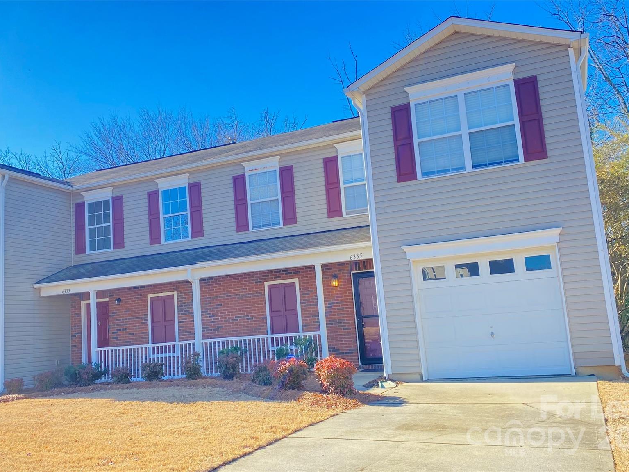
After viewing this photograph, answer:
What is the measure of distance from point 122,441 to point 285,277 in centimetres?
756

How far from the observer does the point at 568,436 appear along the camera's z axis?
590cm

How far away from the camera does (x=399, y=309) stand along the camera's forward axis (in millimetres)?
10617

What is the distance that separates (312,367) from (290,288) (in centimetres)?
278

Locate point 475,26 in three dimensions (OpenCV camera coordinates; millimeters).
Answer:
(2972, -3891, 10582)

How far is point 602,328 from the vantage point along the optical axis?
31.3 ft

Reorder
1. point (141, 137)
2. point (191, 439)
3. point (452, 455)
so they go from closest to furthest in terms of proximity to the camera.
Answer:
1. point (452, 455)
2. point (191, 439)
3. point (141, 137)

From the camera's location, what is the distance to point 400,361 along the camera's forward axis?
10.5 m

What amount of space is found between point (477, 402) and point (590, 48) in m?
15.6

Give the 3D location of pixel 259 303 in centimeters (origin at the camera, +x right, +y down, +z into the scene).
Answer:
(-140, 170, 1400)

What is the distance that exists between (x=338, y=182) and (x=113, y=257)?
6.99 metres

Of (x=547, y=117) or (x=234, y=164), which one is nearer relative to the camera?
(x=547, y=117)

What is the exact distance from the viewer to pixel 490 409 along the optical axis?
7.39 meters

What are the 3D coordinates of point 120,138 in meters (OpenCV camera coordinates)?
(-11.17, -5.60, 31.50)

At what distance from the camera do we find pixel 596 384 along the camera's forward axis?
8715mm

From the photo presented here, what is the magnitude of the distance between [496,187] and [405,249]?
1972 millimetres

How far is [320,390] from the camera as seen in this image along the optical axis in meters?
9.24

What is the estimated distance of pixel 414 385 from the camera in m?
9.86

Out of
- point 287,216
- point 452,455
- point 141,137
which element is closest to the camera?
point 452,455

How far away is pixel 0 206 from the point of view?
14.2 m

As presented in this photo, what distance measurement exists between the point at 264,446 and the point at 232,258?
277 inches

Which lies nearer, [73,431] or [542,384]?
[73,431]

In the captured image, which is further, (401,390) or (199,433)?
(401,390)
